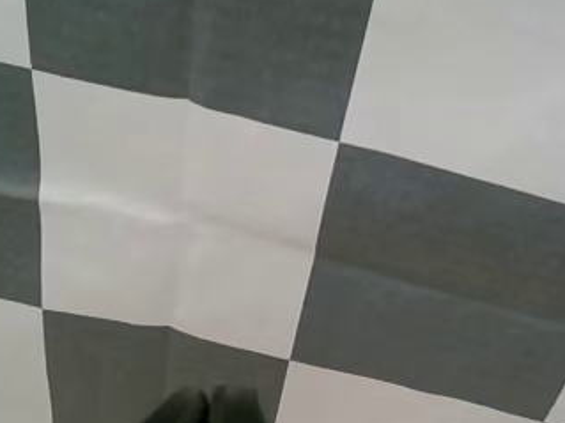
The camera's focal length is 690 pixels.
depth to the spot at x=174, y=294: 0.394 meters
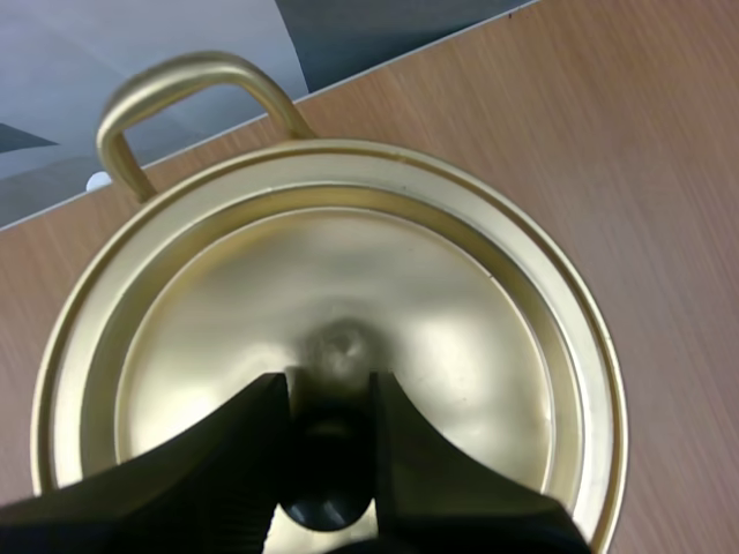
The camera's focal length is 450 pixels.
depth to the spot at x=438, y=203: 0.140 meters
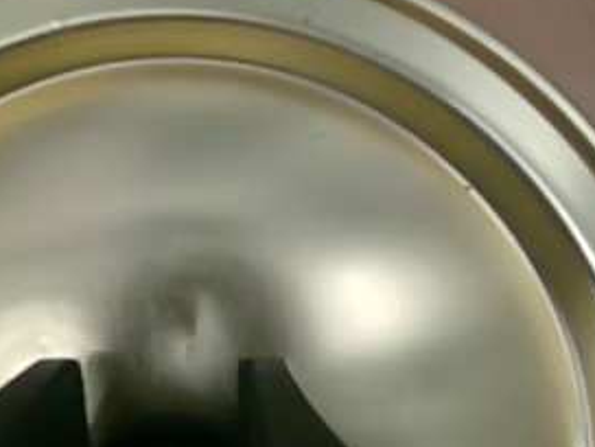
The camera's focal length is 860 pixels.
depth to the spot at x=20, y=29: 0.143 meters
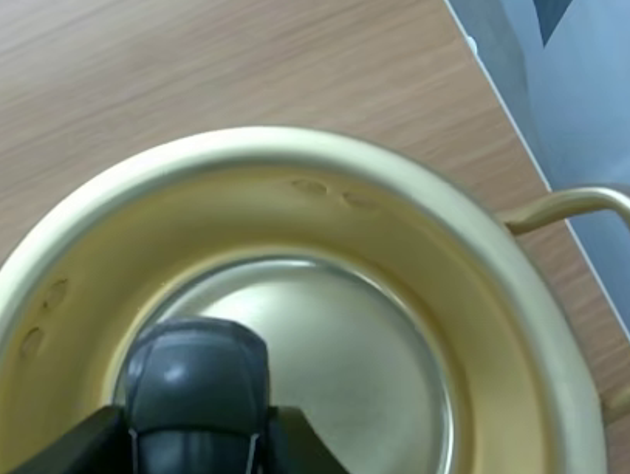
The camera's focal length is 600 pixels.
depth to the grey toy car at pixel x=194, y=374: 0.103 meters
